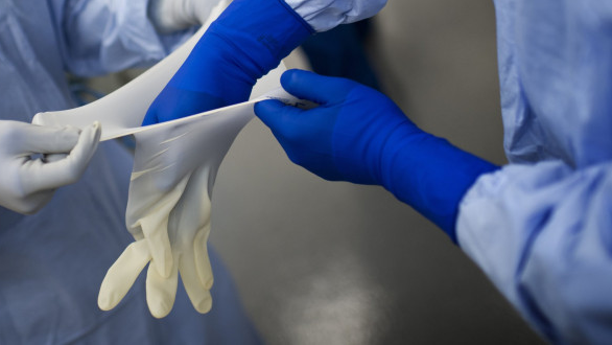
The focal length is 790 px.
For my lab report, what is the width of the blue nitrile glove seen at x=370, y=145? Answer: About 9.1 centimetres
